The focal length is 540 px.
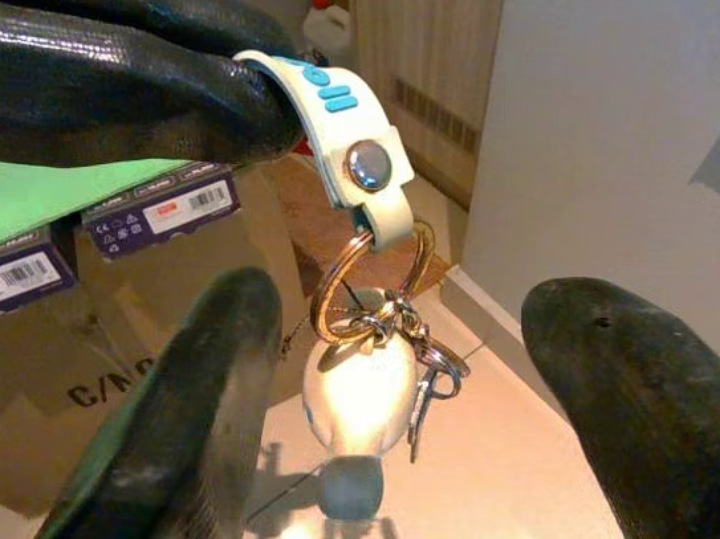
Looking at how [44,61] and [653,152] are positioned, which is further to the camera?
[653,152]

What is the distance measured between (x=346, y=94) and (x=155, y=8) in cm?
3.4

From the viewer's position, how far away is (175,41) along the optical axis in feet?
0.292

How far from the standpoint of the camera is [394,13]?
940mm

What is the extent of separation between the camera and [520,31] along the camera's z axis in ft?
1.884

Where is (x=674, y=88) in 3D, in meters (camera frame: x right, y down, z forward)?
(0.276, -0.160, 0.461)

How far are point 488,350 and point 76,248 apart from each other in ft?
2.120

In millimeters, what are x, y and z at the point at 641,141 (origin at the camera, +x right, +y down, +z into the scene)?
(273, -125, 513)

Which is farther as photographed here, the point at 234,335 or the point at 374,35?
the point at 374,35

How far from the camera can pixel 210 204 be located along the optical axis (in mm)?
480

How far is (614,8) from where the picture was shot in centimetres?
47.2

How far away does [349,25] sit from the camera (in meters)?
1.126

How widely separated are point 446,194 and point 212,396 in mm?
1061

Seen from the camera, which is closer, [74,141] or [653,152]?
[74,141]

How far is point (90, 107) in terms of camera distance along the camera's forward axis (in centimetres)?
7.9

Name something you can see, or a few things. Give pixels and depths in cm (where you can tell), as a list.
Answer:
- white strap [341, 131]: 8.3 cm
- keys [374, 383]: 12.0 cm
- coppery ring [365, 294]

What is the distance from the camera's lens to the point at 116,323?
58.1 cm

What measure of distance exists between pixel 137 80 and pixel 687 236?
0.568 meters
